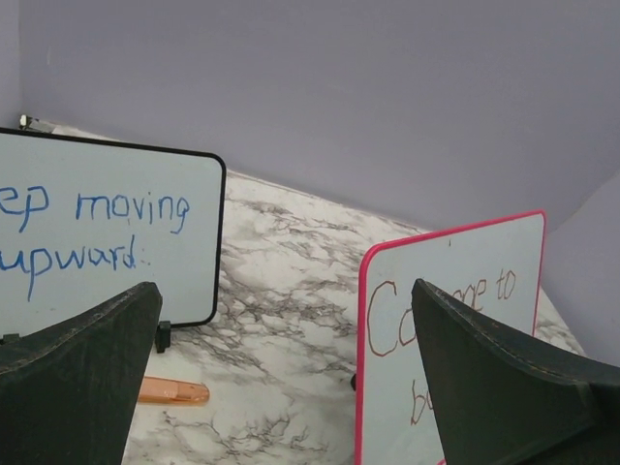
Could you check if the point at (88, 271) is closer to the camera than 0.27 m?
No.
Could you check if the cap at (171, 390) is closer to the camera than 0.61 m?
Yes.
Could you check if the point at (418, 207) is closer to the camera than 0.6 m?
No.
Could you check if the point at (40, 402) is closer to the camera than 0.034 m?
No.
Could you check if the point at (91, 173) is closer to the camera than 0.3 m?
No.
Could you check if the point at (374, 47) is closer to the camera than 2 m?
Yes.
